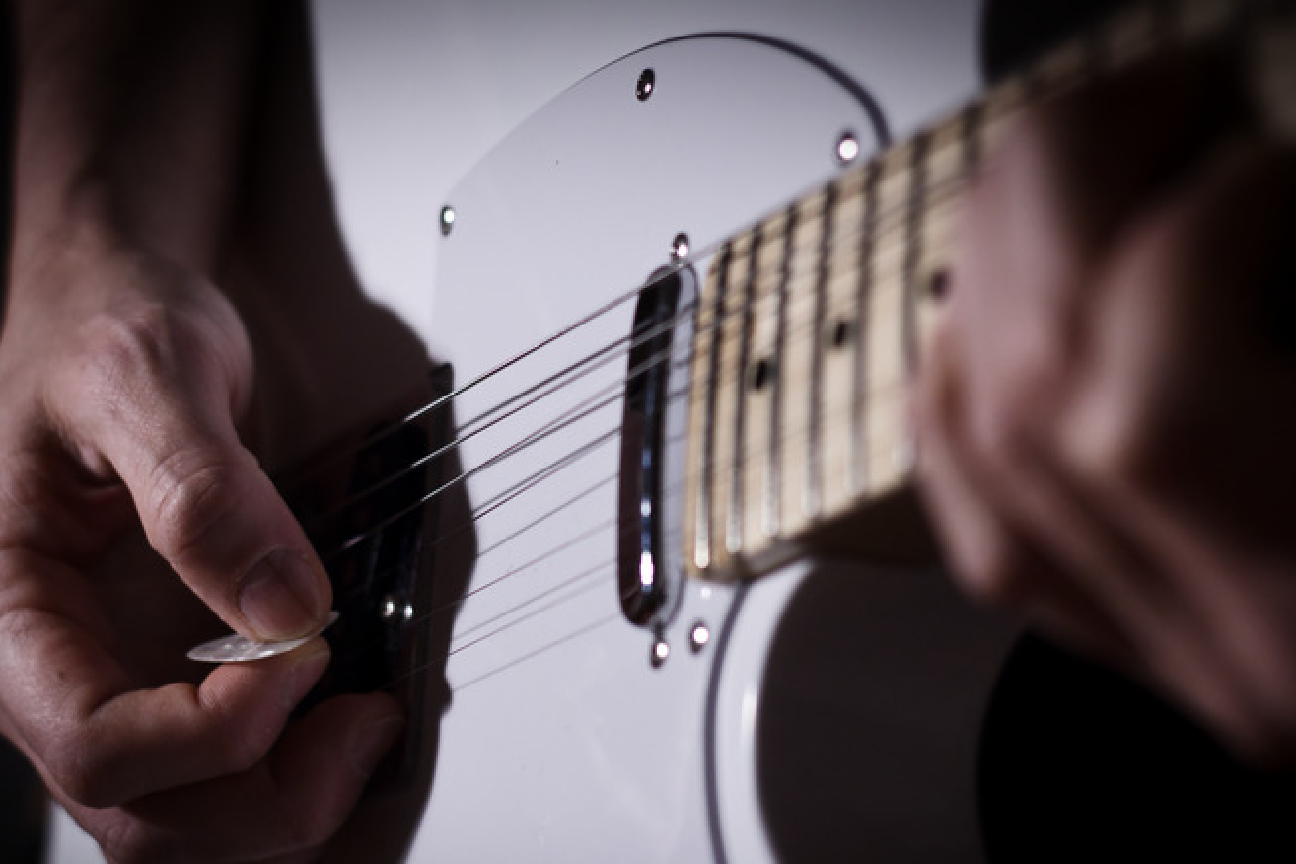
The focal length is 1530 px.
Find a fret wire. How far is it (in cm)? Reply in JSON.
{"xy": [863, 334], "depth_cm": 24.3}
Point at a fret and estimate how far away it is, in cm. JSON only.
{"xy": [841, 348], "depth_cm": 24.7}
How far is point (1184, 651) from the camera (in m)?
0.21
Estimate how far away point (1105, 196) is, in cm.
20.9
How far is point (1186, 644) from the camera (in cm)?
21.2
